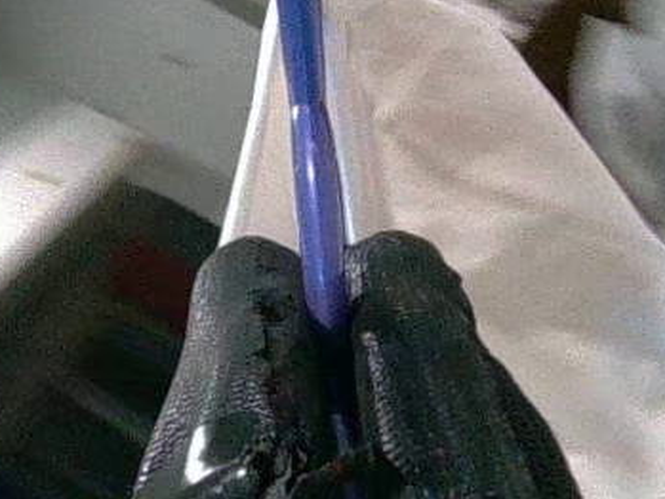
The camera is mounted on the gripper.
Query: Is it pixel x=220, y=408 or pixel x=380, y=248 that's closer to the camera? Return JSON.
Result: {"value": "pixel x=220, y=408"}
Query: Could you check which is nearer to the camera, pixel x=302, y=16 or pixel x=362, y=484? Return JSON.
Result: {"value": "pixel x=362, y=484"}
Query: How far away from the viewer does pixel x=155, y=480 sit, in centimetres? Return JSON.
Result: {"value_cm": 6.2}
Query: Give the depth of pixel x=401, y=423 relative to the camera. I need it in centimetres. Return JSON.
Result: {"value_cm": 6.5}
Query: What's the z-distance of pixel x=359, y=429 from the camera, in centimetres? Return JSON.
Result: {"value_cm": 7.4}
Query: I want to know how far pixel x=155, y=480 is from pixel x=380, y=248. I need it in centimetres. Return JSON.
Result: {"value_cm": 3.6}
